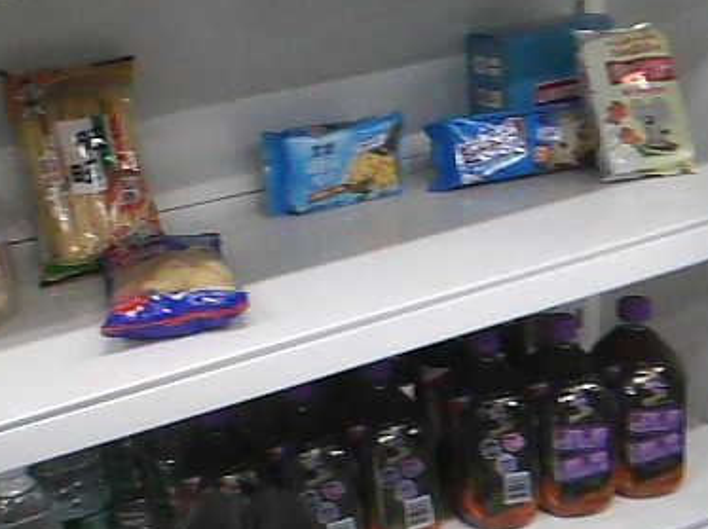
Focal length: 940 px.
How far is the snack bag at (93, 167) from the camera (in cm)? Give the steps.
Physical size ≈ 10.3 cm
Edge pixels: (30, 178), (137, 161)
Size in pixels = sqrt((137 - 30)^2 + (178 - 161)^2) = 108 px
Distance from the camera = focal length * physical size / size in pixels = 940 * 10.3 / 108 = 89.6 cm
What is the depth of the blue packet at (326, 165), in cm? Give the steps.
Physical size ≈ 14.4 cm
Edge pixels: (267, 175), (398, 155)
Size in pixels = sqrt((398 - 267)^2 + (175 - 155)^2) = 133 px
Distance from the camera = focal length * physical size / size in pixels = 940 * 14.4 / 133 = 101.8 cm
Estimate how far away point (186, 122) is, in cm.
99.6
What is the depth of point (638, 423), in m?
0.924
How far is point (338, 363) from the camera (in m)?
0.709
